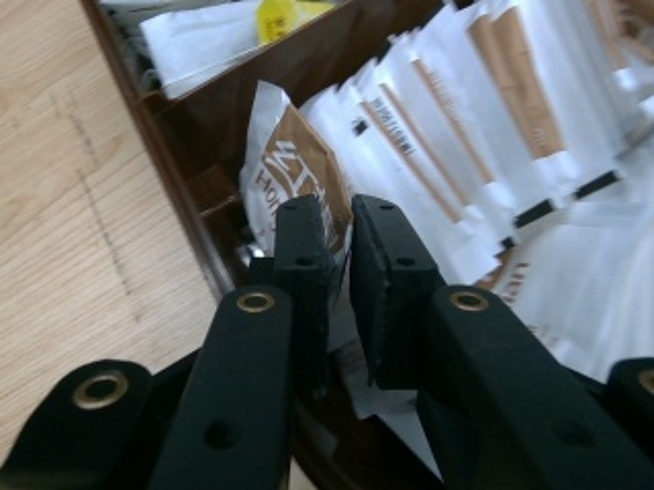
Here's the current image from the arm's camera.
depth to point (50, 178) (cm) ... 18.0
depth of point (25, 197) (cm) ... 17.9
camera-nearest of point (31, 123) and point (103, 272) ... point (103, 272)
